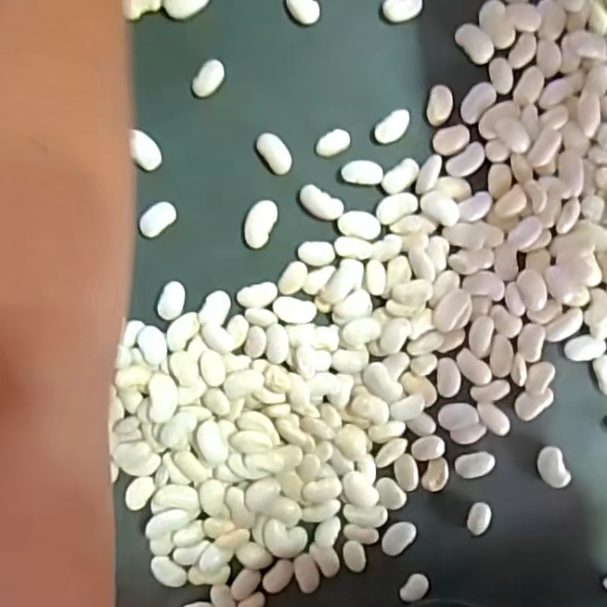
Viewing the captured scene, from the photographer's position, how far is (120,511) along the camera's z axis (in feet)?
1.105

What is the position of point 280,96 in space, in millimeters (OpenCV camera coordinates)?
(-12, -107, 325)

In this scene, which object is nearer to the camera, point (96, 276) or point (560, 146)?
point (96, 276)

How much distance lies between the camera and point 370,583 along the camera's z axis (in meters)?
0.351

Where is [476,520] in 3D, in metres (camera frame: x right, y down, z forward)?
(0.096, 0.120, 0.349)

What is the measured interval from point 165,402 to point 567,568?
243 millimetres

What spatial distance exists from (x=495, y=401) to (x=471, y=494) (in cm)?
5.3

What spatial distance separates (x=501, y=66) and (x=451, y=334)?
0.468 ft

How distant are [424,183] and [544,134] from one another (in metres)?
0.067

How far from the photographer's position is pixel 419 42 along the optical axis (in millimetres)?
325

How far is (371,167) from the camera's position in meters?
0.325

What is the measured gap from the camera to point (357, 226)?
1.083ft

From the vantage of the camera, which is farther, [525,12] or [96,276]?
[525,12]

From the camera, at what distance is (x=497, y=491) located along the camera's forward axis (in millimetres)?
349

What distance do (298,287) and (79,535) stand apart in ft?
0.607

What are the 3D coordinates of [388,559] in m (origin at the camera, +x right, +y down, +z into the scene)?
(0.047, 0.142, 0.349)

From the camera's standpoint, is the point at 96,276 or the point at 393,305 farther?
the point at 393,305

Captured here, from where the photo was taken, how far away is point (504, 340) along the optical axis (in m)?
0.338

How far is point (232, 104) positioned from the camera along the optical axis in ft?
1.065

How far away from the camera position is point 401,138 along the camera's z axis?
32.9 centimetres

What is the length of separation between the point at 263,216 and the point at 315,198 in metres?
0.029
